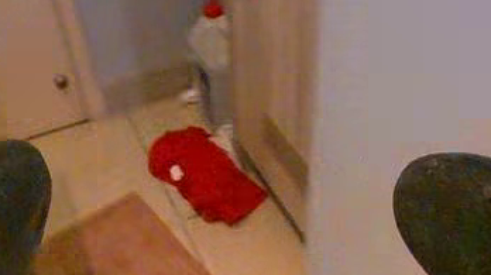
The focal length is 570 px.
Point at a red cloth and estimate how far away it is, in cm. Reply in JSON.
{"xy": [217, 189], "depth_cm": 104.6}
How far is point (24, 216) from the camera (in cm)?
8.8
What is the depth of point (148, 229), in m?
1.04
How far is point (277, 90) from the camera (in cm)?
82.6
